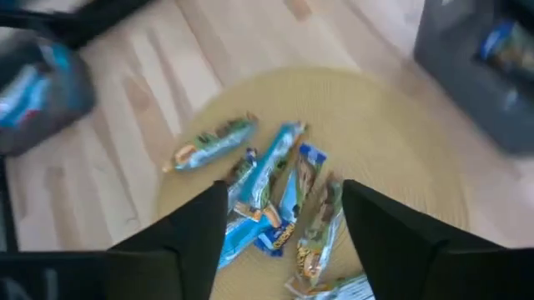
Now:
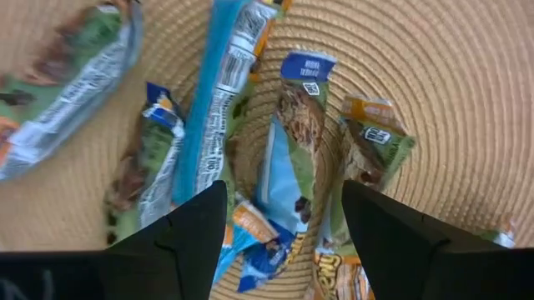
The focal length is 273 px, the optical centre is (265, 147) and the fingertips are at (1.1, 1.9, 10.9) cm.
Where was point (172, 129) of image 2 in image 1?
[252, 162]
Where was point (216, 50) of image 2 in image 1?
[278, 138]
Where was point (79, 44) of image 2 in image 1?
[233, 127]
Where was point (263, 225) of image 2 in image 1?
[276, 218]
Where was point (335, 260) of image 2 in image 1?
[307, 250]
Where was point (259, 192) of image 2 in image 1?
[278, 202]
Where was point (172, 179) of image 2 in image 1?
[245, 184]
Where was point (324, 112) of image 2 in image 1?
[317, 175]
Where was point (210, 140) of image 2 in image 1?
[265, 169]
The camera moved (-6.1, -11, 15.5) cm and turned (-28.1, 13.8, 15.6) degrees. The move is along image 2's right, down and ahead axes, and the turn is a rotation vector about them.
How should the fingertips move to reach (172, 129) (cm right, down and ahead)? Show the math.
Same point in image 1: (252, 162)
Lens distortion: small
With the camera's turn undone = (252, 162) rotated by (28.1, -13.8, -15.6) degrees = (164, 32)
Parallax in y = 32 − 129 = -97 px
Pixels from centre = 32 − 147 = -115 px
Depth = (focal length × move down − pixels from centre × move ahead) / parallax = (273 × (-11) − (-115) × 15.5) / (-97) = (-3003 − (-1782.5)) / (-97) = -1220.5 / (-97) = 12.6 cm
Right of the camera = (x − centre x) × depth / focal length = (172 − 265) × 12.6 / 273 = -4.3 cm
Down from the camera = (y − centre y) × depth / focal length = (129 − 147) × 12.6 / 273 = -0.8 cm
Offset = (right, down, depth) − fingertips = (-4.3, -0.8, 12.6) − (1.1, 1.9, 10.9) = (-5.4, -2.7, 1.7) cm
Would the fingertips close on that exact spot? no
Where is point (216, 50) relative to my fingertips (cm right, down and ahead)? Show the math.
Same point in image 1: (278, 138)
Lens distortion: small
With the camera's turn undone = (278, 138) rotated by (28.1, -13.8, -15.6) degrees = (183, -5)
Parallax in y = -5 − 50 = -55 px
Pixels from centre = -5 − 147 = -152 px
Depth = (focal length × move down − pixels from centre × move ahead) / parallax = (273 × (-11) − (-152) × 15.5) / (-55) = (-3003 − (-2356)) / (-55) = -647 / (-55) = 11.8 cm
Right of the camera = (x − centre x) × depth / focal length = (216 − 265) × 11.8 / 273 = -2.1 cm
Down from the camera = (y − centre y) × depth / focal length = (50 − 147) × 11.8 / 273 = -4.2 cm
Offset = (right, down, depth) − fingertips = (-2.1, -4.2, 11.8) − (1.1, 1.9, 10.9) = (-3.2, -6.1, 0.9) cm
Would the fingertips close on that exact spot? no
